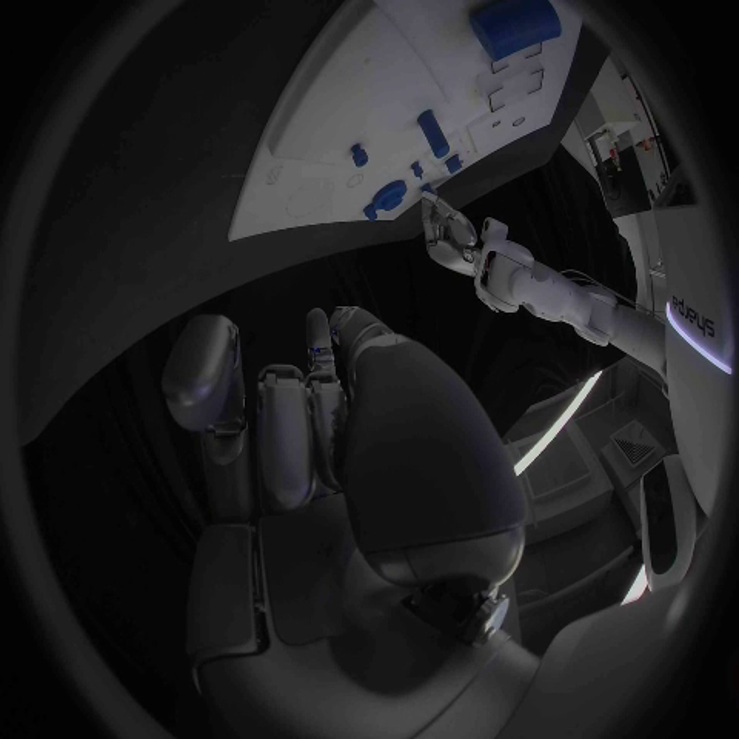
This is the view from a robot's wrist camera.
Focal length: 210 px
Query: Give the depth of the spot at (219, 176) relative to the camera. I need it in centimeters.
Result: The depth is 11.3 cm.
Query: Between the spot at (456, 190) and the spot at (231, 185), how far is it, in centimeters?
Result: Roughly 53.0 cm.
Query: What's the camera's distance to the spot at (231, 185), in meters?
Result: Somewhere near 0.131 m.
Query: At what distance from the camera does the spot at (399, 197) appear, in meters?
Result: I'd say 0.299 m.
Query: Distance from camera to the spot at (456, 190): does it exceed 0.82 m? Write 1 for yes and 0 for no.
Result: 0
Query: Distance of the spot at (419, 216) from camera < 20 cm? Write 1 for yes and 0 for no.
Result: 0
